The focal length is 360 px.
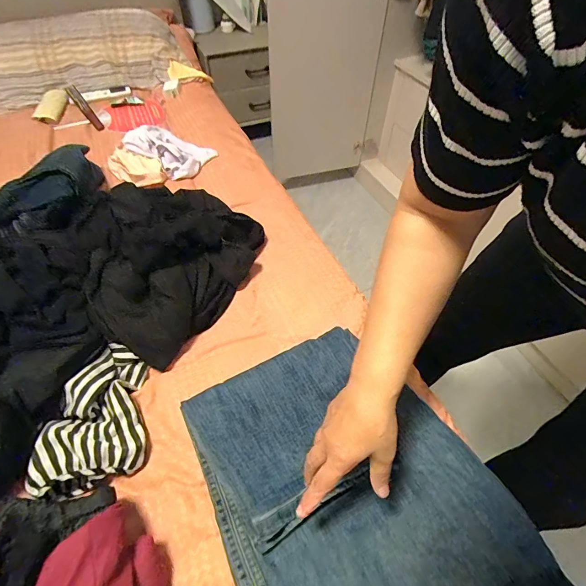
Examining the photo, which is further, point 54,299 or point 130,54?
point 130,54

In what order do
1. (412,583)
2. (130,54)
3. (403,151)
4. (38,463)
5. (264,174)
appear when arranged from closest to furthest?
(412,583), (38,463), (264,174), (130,54), (403,151)

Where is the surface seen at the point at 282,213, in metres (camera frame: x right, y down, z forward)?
(-0.025, -0.187, 0.845)

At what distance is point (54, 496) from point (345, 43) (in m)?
1.47

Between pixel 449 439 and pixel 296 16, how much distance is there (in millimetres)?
1268

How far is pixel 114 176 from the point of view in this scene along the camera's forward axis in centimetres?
92.7

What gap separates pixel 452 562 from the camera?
41.5cm

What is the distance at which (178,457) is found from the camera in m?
0.51

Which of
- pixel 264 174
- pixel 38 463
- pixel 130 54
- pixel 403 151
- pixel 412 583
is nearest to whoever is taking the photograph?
pixel 412 583

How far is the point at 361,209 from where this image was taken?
1676 millimetres

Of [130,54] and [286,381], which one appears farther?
[130,54]

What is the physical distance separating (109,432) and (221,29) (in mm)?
1803

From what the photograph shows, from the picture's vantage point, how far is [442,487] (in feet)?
1.49

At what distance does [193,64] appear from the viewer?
4.328 feet

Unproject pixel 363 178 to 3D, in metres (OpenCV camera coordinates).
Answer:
(0.353, -0.581, 1.826)

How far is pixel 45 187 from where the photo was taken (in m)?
0.73

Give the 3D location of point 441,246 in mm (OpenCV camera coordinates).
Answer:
(145, -45, 355)

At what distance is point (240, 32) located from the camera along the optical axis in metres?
1.73

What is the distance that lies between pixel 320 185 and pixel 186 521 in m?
1.58

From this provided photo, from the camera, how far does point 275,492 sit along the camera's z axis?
45.0 centimetres

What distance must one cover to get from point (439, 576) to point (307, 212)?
55.84 inches

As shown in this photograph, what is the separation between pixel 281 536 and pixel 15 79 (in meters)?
1.70

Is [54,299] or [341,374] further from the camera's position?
[54,299]
